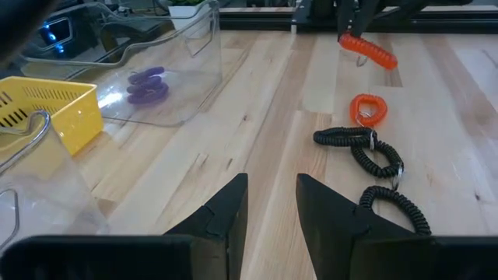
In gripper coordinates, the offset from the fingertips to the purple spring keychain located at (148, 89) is 0.15m to the left, 0.00m up and 0.26m forward.
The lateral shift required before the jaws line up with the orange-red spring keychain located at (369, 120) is 0.13m to the right.
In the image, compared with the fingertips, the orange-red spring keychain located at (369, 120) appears higher.
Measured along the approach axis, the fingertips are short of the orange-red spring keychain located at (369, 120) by 0.18m.
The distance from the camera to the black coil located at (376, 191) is 0.21m.
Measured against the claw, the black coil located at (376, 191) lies right.
